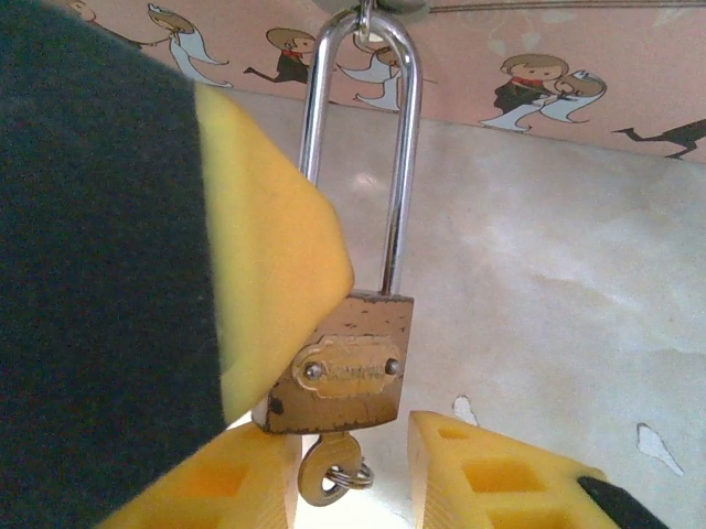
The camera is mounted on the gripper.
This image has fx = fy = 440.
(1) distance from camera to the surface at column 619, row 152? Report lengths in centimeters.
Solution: 13 centimeters
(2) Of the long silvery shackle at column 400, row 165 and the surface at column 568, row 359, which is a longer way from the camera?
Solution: the surface at column 568, row 359
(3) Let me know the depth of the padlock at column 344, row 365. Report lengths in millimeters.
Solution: 77 millimeters
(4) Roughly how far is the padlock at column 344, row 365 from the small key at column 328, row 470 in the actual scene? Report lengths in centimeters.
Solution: 3 centimeters
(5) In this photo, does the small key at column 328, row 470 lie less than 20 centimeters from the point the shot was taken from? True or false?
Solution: true
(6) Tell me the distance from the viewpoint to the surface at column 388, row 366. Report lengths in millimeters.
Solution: 82 millimeters
